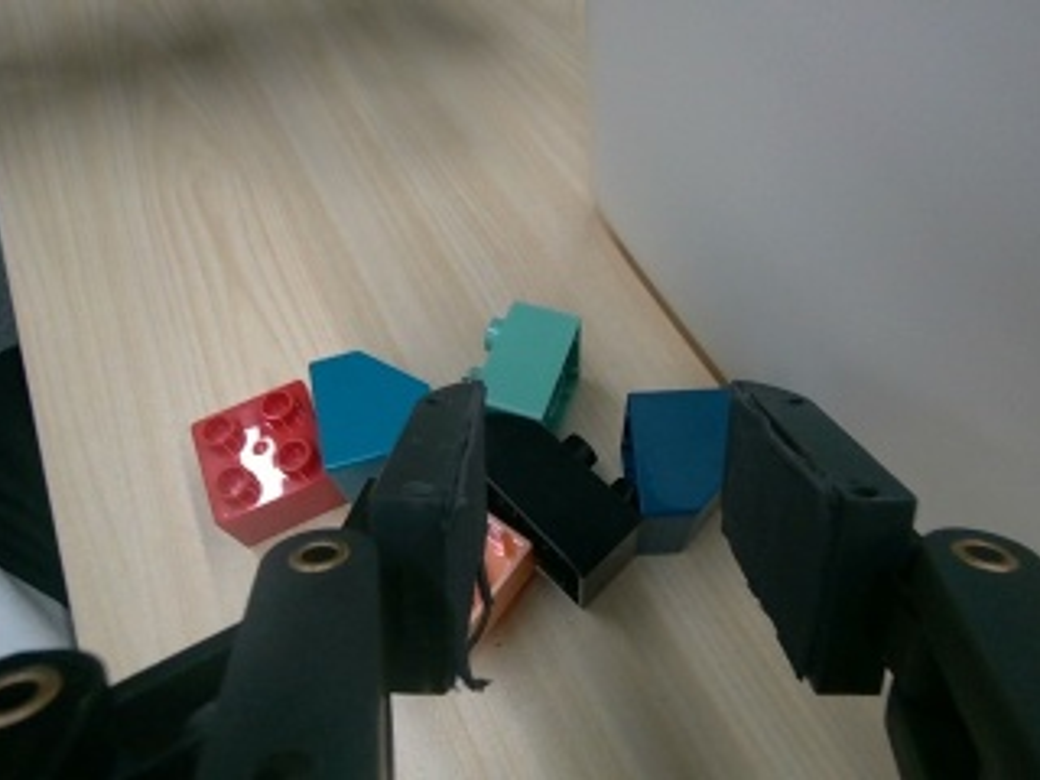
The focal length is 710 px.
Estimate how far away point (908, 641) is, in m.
0.07
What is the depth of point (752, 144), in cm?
13.3
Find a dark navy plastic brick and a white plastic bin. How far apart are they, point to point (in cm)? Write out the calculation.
Dark navy plastic brick: at (677, 456), depth ≈ 16.3 cm
White plastic bin: at (966, 245), depth ≈ 9.8 cm
Difference in the image plane ≈ 4.5 cm
Depth difference = 16.3 − 9.8 = 6.5 cm
Total distance = √(difference in the image plane² + depth difference²) = √(4.5² + 6.5²) = 7.9 cm
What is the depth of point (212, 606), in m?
0.18
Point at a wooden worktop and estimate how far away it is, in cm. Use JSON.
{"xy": [216, 245], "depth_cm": 24.2}
